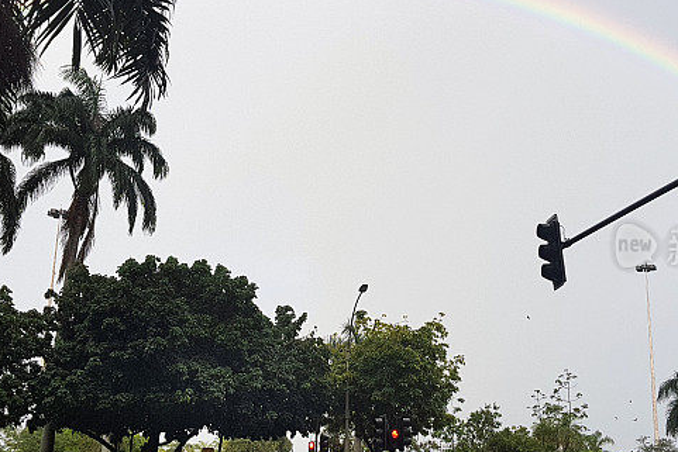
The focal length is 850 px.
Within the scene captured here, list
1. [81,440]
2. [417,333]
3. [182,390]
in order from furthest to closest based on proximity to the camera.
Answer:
[81,440]
[417,333]
[182,390]

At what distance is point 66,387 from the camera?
29.2 metres

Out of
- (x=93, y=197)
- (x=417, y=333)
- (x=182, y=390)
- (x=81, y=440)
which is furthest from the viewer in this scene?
(x=81, y=440)

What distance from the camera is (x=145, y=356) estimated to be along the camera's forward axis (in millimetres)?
29233

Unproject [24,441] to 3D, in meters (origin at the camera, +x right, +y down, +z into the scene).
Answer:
(-27.84, 19.14, 75.79)

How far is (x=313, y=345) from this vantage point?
35.4m

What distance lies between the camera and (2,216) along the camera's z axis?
123 feet

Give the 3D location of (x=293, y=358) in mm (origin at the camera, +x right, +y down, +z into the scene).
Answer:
(-1771, 5233, 33484)

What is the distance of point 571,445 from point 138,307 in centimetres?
2962

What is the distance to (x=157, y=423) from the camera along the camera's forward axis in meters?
30.8

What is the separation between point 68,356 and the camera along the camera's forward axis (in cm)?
3030

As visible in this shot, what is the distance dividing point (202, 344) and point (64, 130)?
1396cm

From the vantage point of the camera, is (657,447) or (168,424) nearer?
(168,424)

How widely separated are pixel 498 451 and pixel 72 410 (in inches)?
1416

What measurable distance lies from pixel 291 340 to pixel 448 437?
3160 centimetres

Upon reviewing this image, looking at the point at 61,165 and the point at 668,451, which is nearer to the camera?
the point at 61,165

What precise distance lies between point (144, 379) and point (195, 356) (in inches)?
77.0

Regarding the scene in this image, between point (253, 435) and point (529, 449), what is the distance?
532 inches

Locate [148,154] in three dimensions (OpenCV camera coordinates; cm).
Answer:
(-916, -345, 4138)

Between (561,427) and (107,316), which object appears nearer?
(107,316)

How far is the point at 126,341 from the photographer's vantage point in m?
30.0

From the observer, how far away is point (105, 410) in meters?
29.8

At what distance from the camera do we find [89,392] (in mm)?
29073
